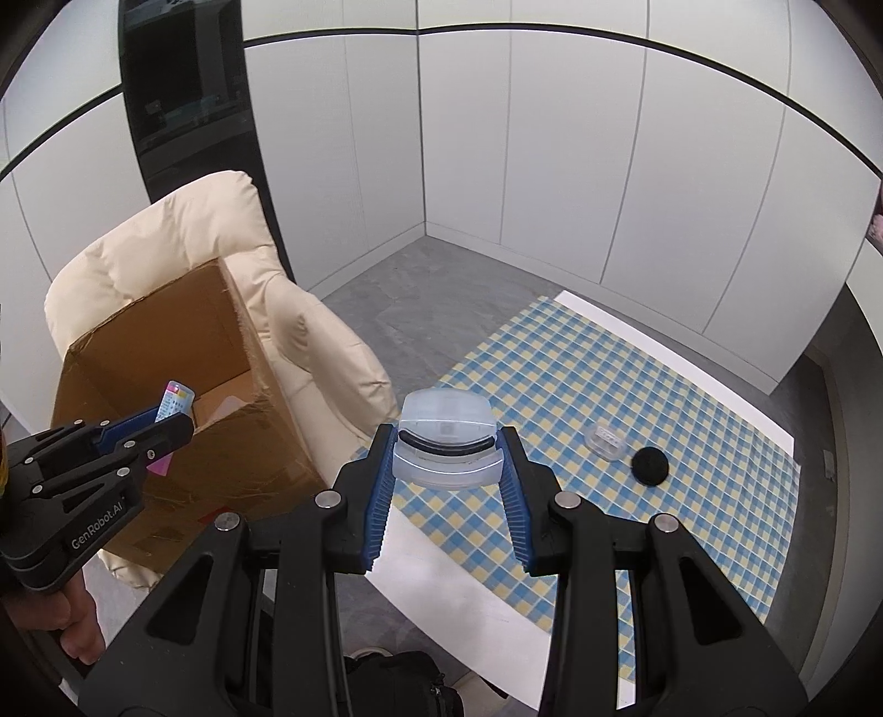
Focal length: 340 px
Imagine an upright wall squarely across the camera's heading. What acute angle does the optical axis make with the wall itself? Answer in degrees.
42°
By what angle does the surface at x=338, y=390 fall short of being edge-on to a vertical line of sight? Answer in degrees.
13°
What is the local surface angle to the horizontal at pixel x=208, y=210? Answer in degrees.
56°
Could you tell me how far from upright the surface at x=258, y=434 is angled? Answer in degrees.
1°
